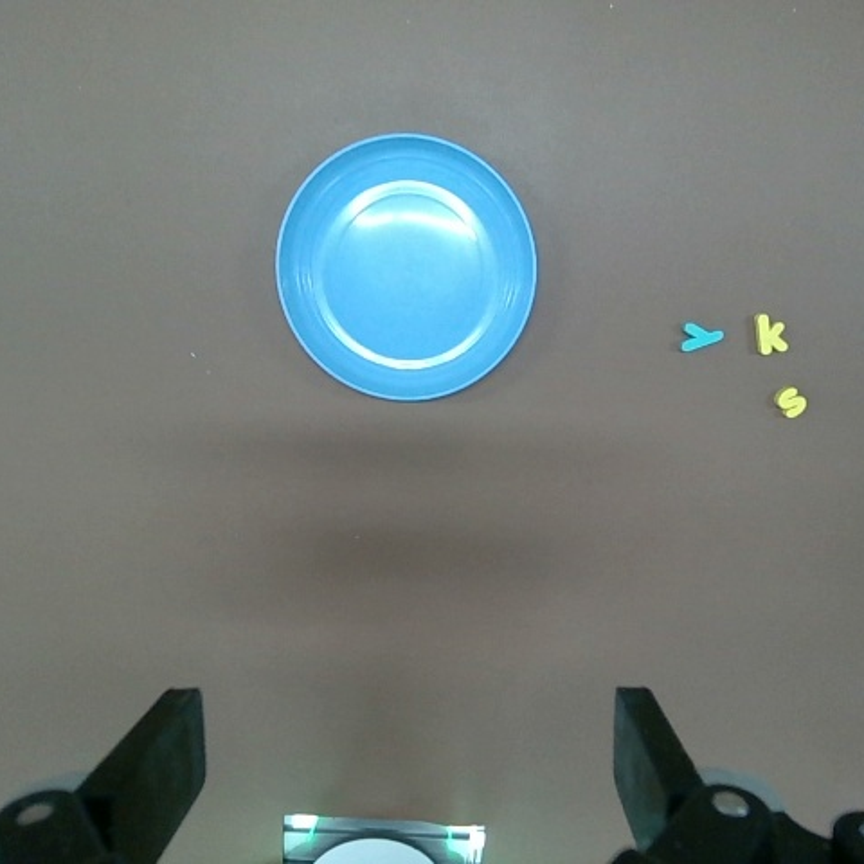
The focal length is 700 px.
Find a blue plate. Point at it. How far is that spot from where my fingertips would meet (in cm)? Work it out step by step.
Where the fingertips would meet: pixel (411, 703), depth ≈ 16.4 cm
Blue plate: pixel (407, 261), depth ≈ 54.5 cm
Forward = object depth - fingertip depth = 54.5 - 16.4 = 38.1 cm
Right of the fingertips ≈ -2.7 cm
Down from the fingertips ≈ -20.1 cm
Distance = sqrt(forward^2 + right^2 + down^2) = sqrt(38.1^2 + (-2.7)^2 + (-20.1)^2) = 43.2 cm
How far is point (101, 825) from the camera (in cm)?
11.1
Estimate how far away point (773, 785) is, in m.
0.674
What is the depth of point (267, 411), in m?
0.578
